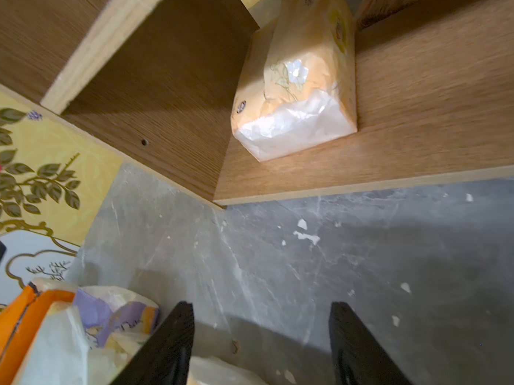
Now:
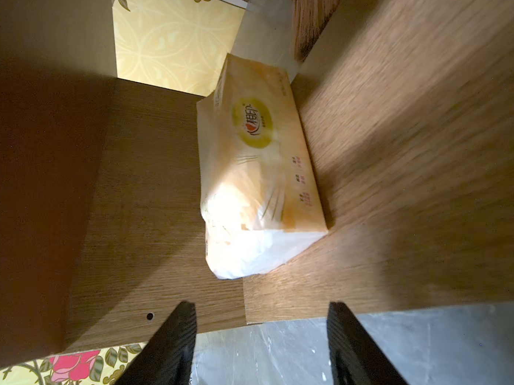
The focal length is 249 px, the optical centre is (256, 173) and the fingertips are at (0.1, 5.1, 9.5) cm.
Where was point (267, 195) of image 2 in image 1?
[338, 80]
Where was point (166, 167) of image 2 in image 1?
[197, 36]
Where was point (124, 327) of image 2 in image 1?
[121, 135]
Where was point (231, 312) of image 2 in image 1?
[205, 185]
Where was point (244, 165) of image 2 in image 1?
[331, 50]
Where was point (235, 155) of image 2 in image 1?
[326, 40]
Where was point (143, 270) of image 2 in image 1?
[151, 102]
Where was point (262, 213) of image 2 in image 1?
[335, 87]
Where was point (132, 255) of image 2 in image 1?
[146, 83]
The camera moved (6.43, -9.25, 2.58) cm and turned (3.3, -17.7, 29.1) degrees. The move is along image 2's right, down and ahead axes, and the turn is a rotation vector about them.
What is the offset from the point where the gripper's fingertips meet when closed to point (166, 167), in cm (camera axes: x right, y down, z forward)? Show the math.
Match in image 1: (197, 36)
Lens distortion: small, but non-square pixels can throw off triangulation
Estimated depth ≈ 28.0 cm
Right of the camera = (x − centre x) × depth / focal length = (166 − 256) × 28.0 / 249 = -10.1 cm
Down from the camera = (y − centre y) × depth / focal length = (167 − 173) × 28.0 / 249 = -0.7 cm
From the fingertips = (right, down, depth) − fingertips = (-10.1, -0.7, 28.0) − (0.1, 5.1, 9.5) = (-10.2, -5.8, 18.5) cm
Between the fingers? no
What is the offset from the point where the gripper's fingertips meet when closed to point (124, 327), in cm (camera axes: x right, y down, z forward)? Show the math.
Match in image 1: (121, 135)
Lens distortion: small, but non-square pixels can throw off triangulation
Estimated depth ≈ 20.0 cm
Right of the camera ≈ -10.7 cm
Down from the camera ≈ 11.6 cm
From the fingertips = (right, down, depth) − fingertips = (-10.7, 11.6, 20.0) − (0.1, 5.1, 9.5) = (-10.8, 6.5, 10.5) cm
Between the fingers? no
